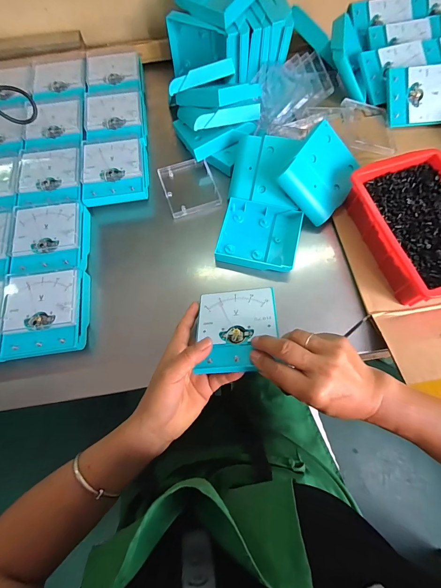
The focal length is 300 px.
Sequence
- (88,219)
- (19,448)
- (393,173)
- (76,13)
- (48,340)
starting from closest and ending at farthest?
(48,340) < (393,173) < (88,219) < (76,13) < (19,448)

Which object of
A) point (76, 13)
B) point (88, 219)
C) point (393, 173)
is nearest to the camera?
point (393, 173)

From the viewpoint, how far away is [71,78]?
55.2 centimetres

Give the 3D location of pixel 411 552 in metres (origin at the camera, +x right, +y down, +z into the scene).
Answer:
(0.573, 0.774, 0.891)

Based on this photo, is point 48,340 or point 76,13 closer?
point 48,340

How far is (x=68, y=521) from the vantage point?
0.297 metres

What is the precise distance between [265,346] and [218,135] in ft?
1.184

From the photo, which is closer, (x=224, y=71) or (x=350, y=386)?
(x=350, y=386)

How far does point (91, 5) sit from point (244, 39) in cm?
31.2

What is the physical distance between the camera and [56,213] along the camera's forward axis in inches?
17.80

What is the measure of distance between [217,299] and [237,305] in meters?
0.028

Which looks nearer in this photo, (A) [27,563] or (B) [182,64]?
(A) [27,563]

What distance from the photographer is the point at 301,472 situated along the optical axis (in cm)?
41.0

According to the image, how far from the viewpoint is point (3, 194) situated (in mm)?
475

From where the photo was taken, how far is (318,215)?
0.443 meters

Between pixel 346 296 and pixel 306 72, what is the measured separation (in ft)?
1.309

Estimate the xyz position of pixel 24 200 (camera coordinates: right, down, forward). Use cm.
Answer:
(-30.3, -14.4, 45.8)

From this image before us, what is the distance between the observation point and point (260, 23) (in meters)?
0.481

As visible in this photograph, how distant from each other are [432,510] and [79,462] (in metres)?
1.108

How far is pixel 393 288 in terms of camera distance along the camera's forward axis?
409 mm

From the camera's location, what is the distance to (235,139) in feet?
1.594

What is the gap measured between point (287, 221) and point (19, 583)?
519 mm

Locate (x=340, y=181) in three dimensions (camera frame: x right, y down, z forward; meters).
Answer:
(0.179, -0.167, 0.441)
